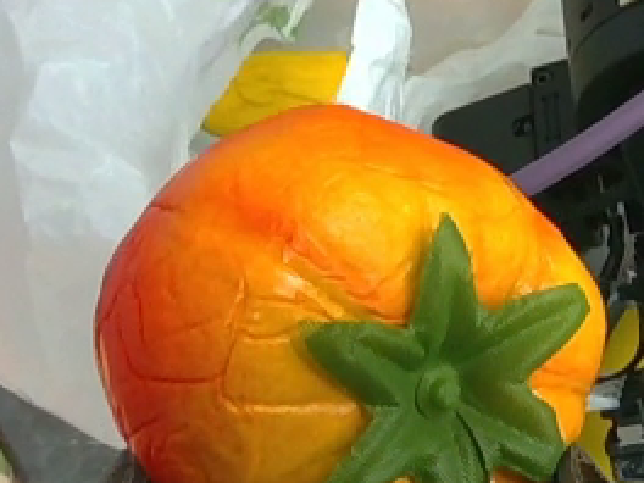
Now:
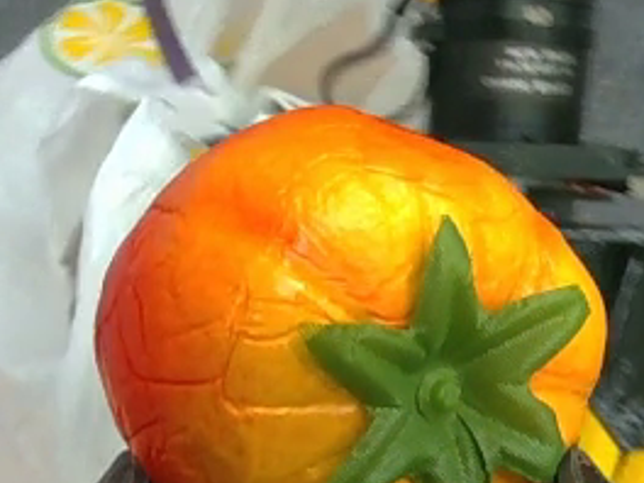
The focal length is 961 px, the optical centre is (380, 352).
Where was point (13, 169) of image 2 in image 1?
[105, 44]
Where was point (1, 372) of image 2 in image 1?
[78, 275]
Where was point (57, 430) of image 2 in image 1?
hidden
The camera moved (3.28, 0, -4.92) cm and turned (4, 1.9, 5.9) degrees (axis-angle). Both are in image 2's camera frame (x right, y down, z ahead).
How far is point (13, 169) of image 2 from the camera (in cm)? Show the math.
In image 1: (105, 44)
Lens distortion: small
With the camera's turn undone = (105, 44) rotated by (-4, -1.9, -5.9) degrees = (49, 145)
Shift in x = 49 - 13 = 36 px
Pixels from centre = 49 - 380 = -331 px
Depth = (focal length × move right - pixels from centre × move ahead) / shift = (961 × 3.28 - (-331) × (-4.92)) / 36 = (3152.08 - 1628.52) / 36 = 1523.56 / 36 = 42.3 cm
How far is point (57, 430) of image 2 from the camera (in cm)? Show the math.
In image 1: hidden, so can't triangulate
Estimated depth ≈ 36.1 cm
